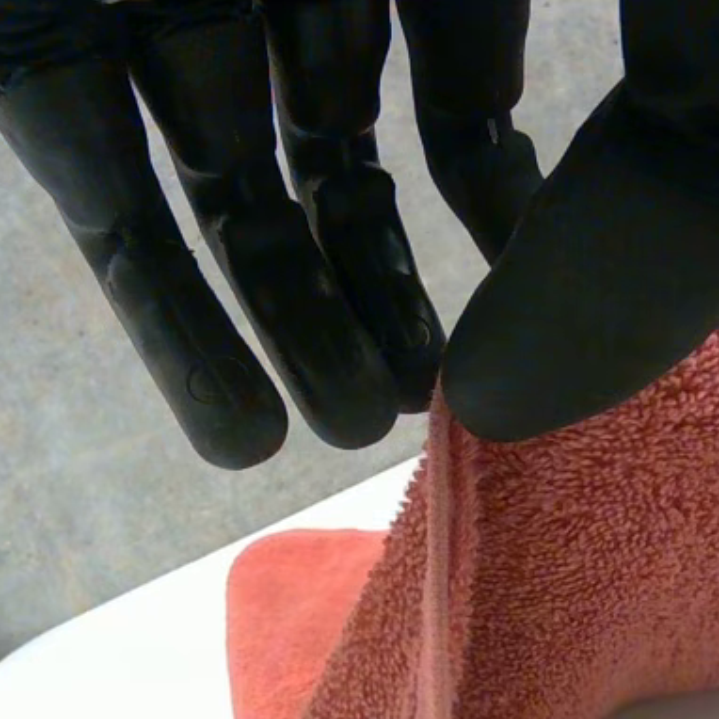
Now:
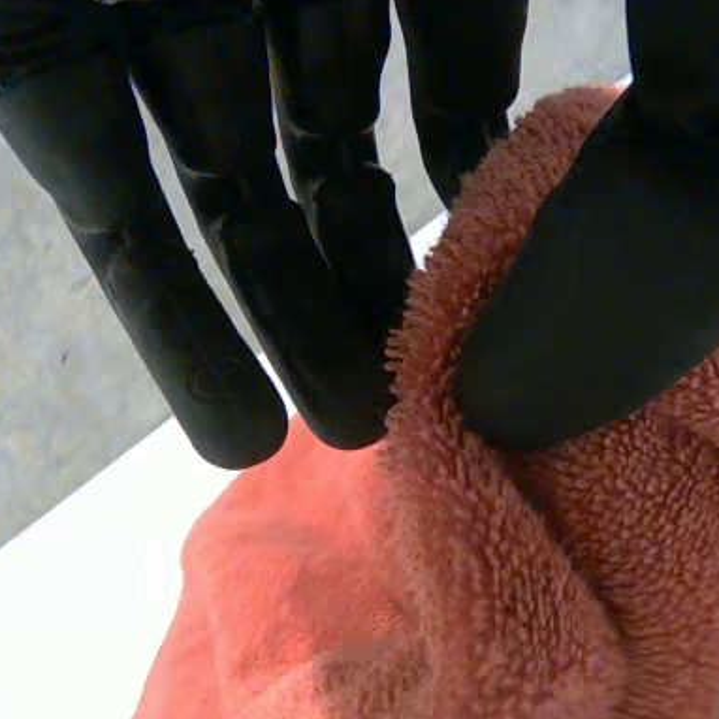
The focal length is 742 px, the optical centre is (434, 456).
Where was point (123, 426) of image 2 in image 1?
[349, 463]
